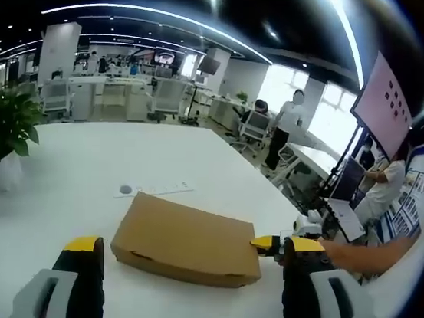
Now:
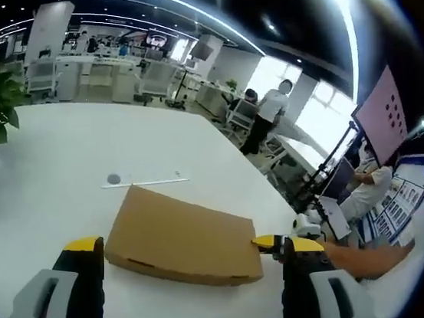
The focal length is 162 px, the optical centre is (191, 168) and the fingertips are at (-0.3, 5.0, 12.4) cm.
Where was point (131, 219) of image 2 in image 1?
[136, 221]
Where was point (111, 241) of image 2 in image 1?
[117, 238]
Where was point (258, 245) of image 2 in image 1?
[257, 246]
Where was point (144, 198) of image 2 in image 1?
[149, 203]
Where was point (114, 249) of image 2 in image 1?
[119, 243]
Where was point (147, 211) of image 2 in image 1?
[150, 214]
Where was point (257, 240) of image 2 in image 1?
[255, 242]
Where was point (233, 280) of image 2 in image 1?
[230, 277]
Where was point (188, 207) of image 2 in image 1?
[190, 211]
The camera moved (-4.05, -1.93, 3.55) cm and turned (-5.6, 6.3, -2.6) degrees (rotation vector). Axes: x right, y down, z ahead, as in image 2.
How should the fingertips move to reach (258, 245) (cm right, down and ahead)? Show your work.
In image 1: (257, 246)
Lens distortion: noticeable, but triangulation still works here
With the camera's turn undone = (257, 246) rotated by (5.6, -6.3, 2.6) degrees = (232, 227)
Parallax in x = 232 - 258 = -26 px
Pixels from centre = 232 - 191 = 41 px
Depth = (focal length * move right - pixels from centre * move ahead) / parallax = (162 * (-4.05) - 41 * 3.55) / (-26) = (-656.1 - 145.55) / (-26) = -801.65 / (-26) = 30.8 cm
Right of the camera: about 15.0 cm
Down from the camera: about 17.3 cm
Offset = (right, down, depth) - fingertips = (15.0, 17.3, 30.8) - (-0.3, 5.0, 12.4) = (15.3, 12.3, 18.4) cm
If I closed now, would that point be between the fingertips? no
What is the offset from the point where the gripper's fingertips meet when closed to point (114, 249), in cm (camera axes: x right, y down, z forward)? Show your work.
In image 1: (119, 243)
Lens distortion: noticeable, but triangulation still works here
With the camera's turn undone = (119, 243) rotated by (5.6, -6.3, 2.6) degrees = (97, 224)
Parallax in y = 224 - 249 = -25 px
Pixels from centre = 224 - 168 = 56 px
Depth = (focal length * move down - pixels from centre * move ahead) / parallax = (162 * (-1.93) - 56 * 3.55) / (-25) = (-312.66 - 198.8) / (-25) = -511.46 / (-25) = 20.5 cm
Right of the camera: about -11.7 cm
Down from the camera: about 12.5 cm
Offset = (right, down, depth) - fingertips = (-11.7, 12.5, 20.5) - (-0.3, 5.0, 12.4) = (-11.4, 7.5, 8.1) cm
If I closed now, would that point be between the fingertips? no
